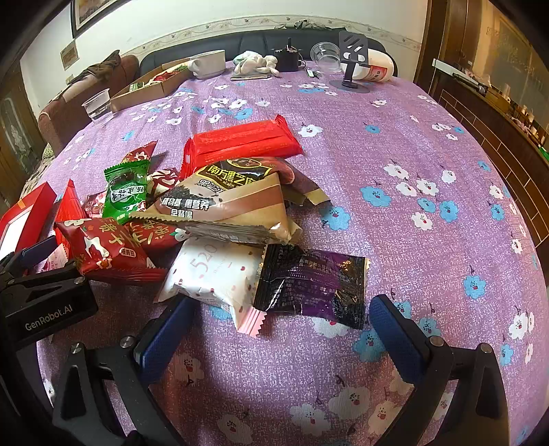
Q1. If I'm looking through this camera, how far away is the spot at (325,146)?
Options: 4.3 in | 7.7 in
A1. 7.7 in

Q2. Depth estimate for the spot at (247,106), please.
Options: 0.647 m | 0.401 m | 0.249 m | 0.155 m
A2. 0.249 m

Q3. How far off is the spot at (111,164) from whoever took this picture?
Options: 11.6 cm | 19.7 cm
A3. 19.7 cm

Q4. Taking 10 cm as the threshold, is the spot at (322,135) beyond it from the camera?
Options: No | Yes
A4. Yes

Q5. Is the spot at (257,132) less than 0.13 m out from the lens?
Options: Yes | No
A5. No

